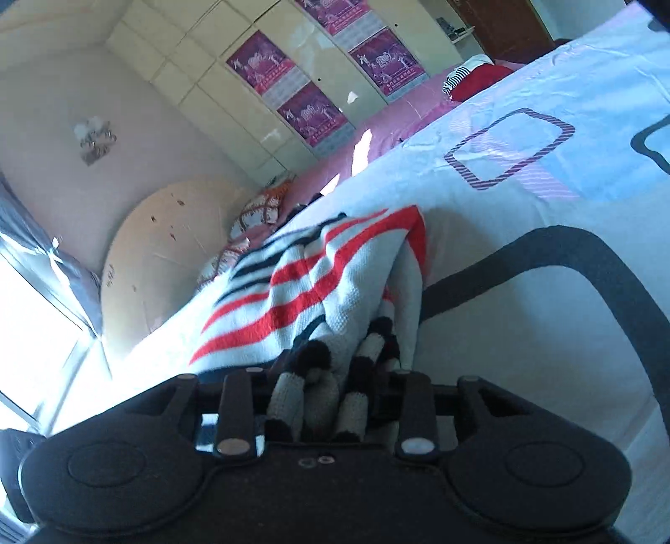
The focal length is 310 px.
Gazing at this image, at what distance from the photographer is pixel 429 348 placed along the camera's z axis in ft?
0.566

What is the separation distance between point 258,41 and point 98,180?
159.2cm

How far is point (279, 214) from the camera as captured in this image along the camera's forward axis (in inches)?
73.14

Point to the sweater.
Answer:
(326,293)

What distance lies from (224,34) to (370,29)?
3.794 ft

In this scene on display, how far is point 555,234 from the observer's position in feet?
0.486

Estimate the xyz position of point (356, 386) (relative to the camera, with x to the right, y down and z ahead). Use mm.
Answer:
(9, 34, 100)

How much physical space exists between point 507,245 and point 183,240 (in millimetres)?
1850

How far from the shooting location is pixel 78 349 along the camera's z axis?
1.057m

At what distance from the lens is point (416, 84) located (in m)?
2.021

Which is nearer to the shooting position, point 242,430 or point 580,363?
point 242,430

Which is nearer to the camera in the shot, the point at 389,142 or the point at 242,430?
the point at 242,430

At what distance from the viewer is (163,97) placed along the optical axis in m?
2.148

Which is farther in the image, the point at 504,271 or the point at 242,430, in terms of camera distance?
the point at 504,271

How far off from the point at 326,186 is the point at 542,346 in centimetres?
157.8

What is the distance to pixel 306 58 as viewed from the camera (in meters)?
1.958

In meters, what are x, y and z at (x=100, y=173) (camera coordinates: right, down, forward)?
(-1.393, -0.684, 1.436)

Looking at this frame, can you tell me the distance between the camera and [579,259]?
12.7 centimetres
